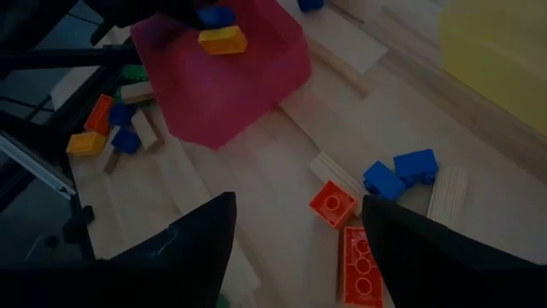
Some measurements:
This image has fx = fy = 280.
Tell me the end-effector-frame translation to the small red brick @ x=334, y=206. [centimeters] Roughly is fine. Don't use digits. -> right: four centimetres, then down: seven centimetres, then forward: twelve centimetres
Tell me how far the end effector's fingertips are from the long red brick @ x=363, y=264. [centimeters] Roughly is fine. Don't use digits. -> sixteen centimetres
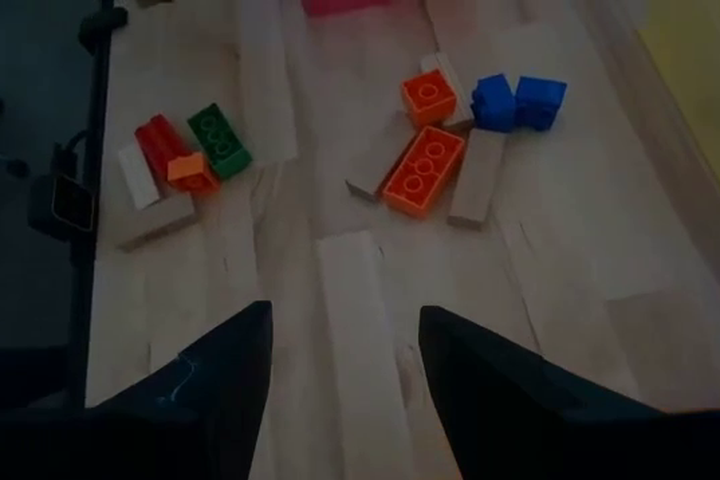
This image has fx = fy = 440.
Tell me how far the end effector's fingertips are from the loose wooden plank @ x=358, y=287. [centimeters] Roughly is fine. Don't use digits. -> twenty-one centimetres
